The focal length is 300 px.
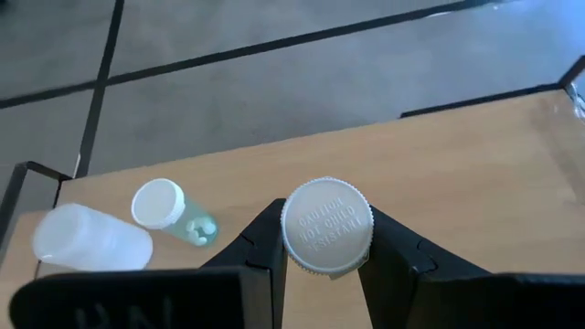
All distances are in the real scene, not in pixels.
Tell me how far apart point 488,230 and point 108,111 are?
75.36 inches

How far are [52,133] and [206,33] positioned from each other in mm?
1071

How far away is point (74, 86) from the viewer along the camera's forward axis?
5.989 ft

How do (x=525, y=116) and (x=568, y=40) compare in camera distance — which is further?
(x=568, y=40)

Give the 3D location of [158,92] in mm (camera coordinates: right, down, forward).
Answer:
(-774, -423, 1667)

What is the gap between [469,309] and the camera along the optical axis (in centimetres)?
4.3

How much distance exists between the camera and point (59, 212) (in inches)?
6.23

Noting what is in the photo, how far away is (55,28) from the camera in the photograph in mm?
2157

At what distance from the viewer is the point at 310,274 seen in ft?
0.608

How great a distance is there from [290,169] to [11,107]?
2383mm

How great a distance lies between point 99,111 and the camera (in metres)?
1.662

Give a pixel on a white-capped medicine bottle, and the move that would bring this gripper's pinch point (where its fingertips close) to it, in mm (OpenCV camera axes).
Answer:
[326,227], offset (-1, -2, -25)

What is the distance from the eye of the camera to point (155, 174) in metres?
0.235

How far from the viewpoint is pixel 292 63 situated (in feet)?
5.344

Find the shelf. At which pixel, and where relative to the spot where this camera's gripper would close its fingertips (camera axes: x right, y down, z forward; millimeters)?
[457,156], offset (104, -27, 98)

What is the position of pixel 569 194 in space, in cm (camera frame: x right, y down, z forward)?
(17.5, 1.7, 18.7)

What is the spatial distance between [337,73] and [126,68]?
131.1cm

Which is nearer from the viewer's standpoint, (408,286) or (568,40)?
(408,286)
